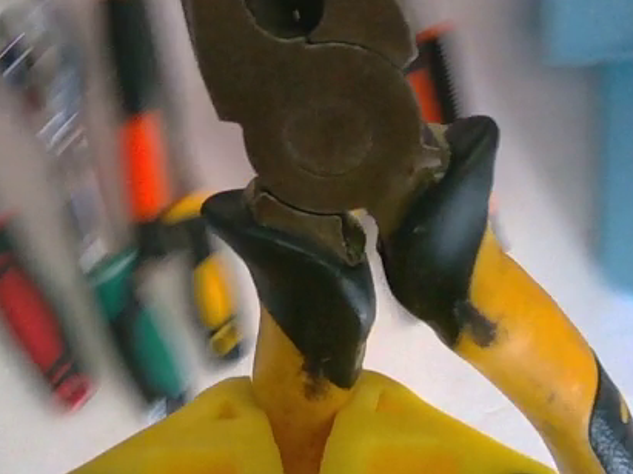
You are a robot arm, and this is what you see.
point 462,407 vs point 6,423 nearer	point 6,423
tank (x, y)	not in this picture
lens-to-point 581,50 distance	232 millimetres
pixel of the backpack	not visible
